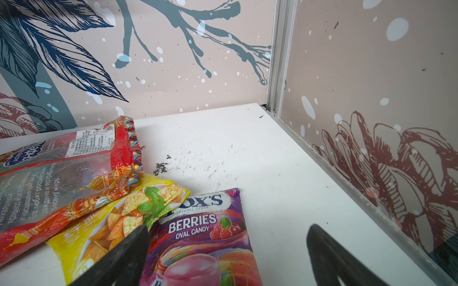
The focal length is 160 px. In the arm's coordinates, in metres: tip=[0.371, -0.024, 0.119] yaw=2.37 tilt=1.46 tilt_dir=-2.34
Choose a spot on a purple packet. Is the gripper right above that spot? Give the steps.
Purple packet: pixel (203, 235)
Spot straight below the gripper: below the image
Offset right in the image: about -0.027 m
Offset up in the image: about 0.039 m
Image right, in the arm's axes = (cos(yaw), sin(yaw)) = (cos(2.37), sin(2.37)) = (-0.717, 0.697)
Image up, in the arm's axes = (-sin(yaw), cos(yaw)) = (-0.697, -0.717)
Move = offset right * image right + offset up * image up = -0.027 * (-0.717, 0.697) + 0.039 * (-0.697, -0.717) = (-0.008, -0.047) m
Target = tip + move = (0.371, -0.024) + (-0.008, -0.047) = (0.363, -0.071) m
Length of the move = sqrt((-0.008)^2 + (-0.047)^2) = 0.048 m
Lined up (within 0.02 m)? 0.048 >= 0.02, so no
